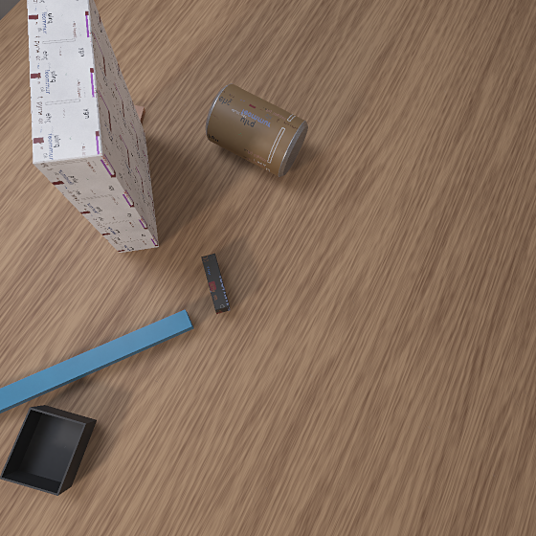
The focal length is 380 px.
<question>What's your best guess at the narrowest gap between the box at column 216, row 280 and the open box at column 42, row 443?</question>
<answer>approx. 170 millimetres</answer>
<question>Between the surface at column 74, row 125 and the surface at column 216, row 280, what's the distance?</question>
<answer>approx. 213 millimetres</answer>
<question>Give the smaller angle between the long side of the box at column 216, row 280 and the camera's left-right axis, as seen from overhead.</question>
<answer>approx. 73°</answer>
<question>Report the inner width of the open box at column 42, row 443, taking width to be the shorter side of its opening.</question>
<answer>approx. 55 millimetres</answer>
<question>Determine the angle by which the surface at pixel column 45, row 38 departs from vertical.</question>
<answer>approx. 90°</answer>
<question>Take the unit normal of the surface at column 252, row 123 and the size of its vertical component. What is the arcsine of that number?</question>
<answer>approx. 65°</answer>
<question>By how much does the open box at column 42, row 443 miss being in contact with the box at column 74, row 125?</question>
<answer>approx. 183 millimetres</answer>
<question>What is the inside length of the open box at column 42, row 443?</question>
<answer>approx. 63 millimetres</answer>
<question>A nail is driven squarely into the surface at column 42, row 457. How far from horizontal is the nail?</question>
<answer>approx. 90°</answer>
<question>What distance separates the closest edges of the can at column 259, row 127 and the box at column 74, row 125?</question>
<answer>approx. 79 millimetres</answer>
